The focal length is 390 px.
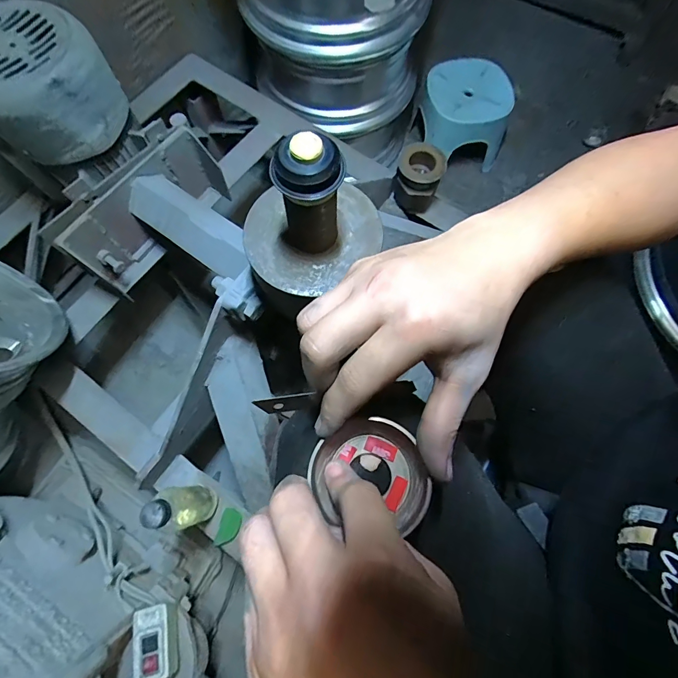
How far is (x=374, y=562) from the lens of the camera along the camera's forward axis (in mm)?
146

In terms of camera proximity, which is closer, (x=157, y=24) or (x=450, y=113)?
(x=157, y=24)

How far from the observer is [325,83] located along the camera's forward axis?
0.856 metres

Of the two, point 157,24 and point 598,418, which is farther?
point 157,24

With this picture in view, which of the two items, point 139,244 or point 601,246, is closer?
point 601,246

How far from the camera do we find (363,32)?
0.744 meters

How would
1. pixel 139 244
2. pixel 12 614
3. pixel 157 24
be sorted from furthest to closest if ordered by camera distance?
pixel 157 24, pixel 139 244, pixel 12 614

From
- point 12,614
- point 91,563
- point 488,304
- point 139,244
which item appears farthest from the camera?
point 139,244

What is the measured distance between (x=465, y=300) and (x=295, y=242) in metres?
0.256

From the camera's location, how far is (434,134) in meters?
1.017

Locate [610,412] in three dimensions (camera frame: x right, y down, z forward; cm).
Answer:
(22.1, 5.9, 32.0)

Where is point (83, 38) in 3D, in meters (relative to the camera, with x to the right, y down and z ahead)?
(-0.344, -0.404, 0.513)

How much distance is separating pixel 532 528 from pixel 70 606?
1.829 feet

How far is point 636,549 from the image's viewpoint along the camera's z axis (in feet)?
0.864

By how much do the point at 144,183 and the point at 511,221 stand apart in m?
0.615

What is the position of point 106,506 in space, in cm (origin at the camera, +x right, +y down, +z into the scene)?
(-43.0, 30.7, 72.6)

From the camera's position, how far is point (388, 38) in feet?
2.535

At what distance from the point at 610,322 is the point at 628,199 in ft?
0.312

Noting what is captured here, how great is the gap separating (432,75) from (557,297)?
94.3 cm

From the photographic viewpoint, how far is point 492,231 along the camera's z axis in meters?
0.231

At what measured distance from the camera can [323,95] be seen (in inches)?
35.37

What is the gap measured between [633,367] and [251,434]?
0.468 meters

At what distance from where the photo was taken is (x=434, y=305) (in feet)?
0.600
